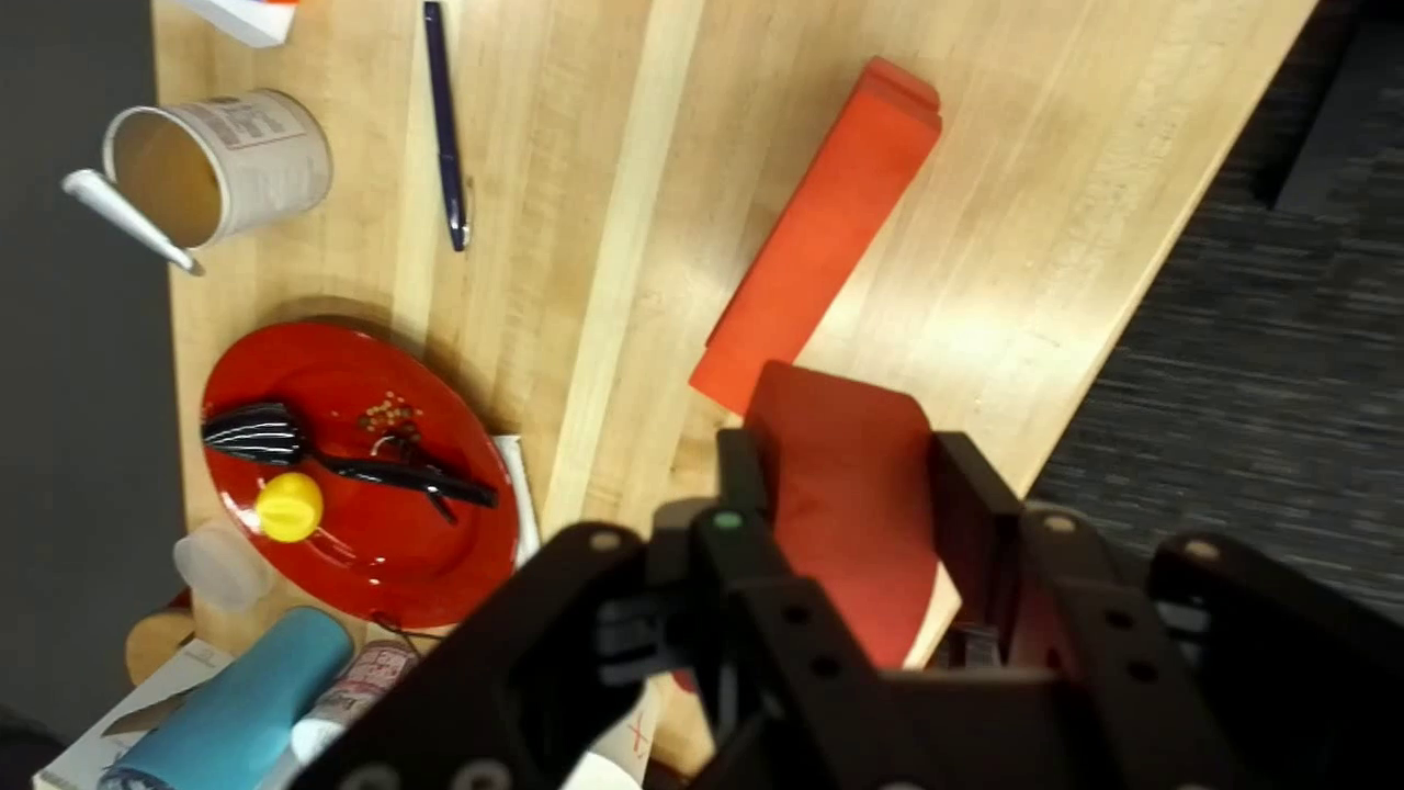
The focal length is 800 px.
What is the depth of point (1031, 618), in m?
0.114
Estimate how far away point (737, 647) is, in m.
0.095
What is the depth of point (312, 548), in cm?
62.9
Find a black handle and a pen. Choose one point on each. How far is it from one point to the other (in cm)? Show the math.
Black handle: at (417, 478), depth ≈ 54.7 cm
Pen: at (451, 173), depth ≈ 46.4 cm
Gap across the image ≈ 19.1 cm
Depth gap = 54.7 − 46.4 = 8.3 cm
Straight-line distance = √(gap across the image² + depth gap²) = √(19.1² + 8.3²) = 20.8 cm
